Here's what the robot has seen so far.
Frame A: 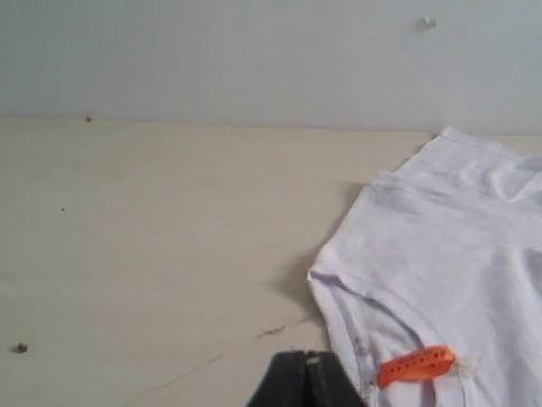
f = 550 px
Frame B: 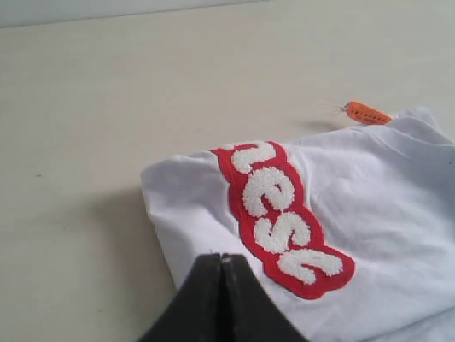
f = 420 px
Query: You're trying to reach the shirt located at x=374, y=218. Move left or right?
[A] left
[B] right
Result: [B] right
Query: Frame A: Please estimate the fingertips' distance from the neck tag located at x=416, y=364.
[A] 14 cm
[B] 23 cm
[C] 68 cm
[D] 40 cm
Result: [B] 23 cm
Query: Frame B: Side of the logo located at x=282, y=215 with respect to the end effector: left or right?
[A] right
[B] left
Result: [A] right
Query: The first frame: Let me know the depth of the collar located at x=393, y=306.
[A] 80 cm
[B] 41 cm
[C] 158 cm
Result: [B] 41 cm
